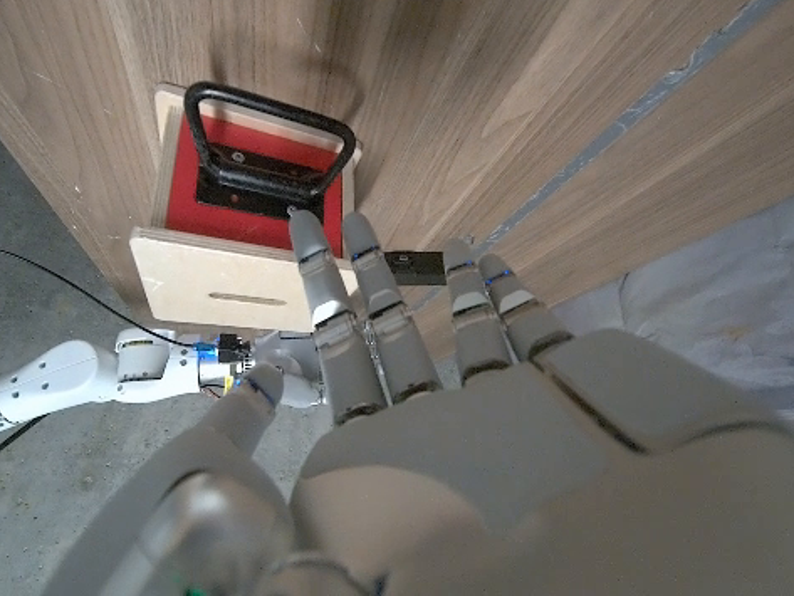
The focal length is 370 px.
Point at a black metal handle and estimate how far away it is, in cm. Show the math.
Pixel: (297, 192)
Edge pixels: (248, 190), (276, 101)
Apparent span = √((276 - 248)² + (190 - 101)²) = 93 px
Real span ≈ 6.0 cm
Depth = focal length × real span / apparent span = 370 × 6.0 / 93 = 23.9 cm
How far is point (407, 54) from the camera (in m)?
0.23
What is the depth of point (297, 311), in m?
0.33
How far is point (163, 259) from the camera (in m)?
0.23
